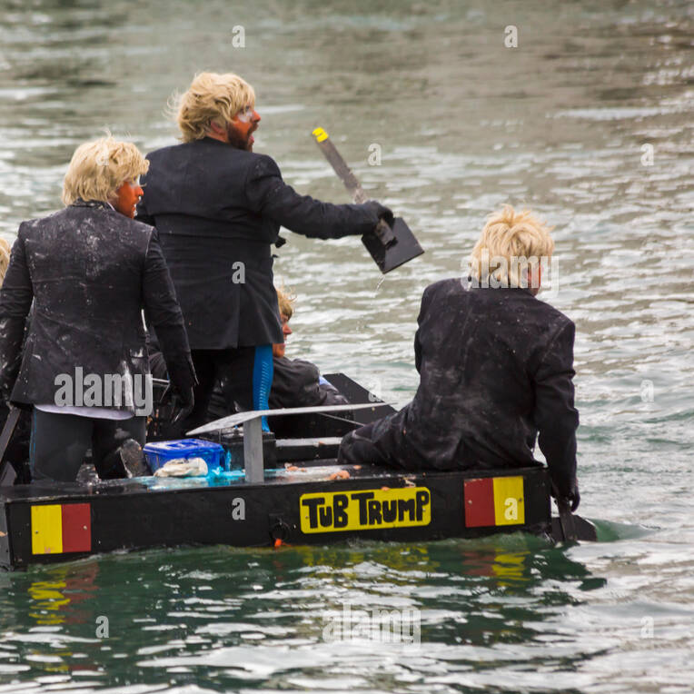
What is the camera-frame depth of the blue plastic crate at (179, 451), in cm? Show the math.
Edges: (145, 455), (224, 453)
Actual span parallel to the image plane ≈ 34.7 cm
Apparent span = √((224 − 145)² + (455 − 453)²) = 79 px
Focal length ≈ 3410 px
Depth = focal length × actual span / apparent span = 3410 × 34.7 / 79 = 1497.8 cm
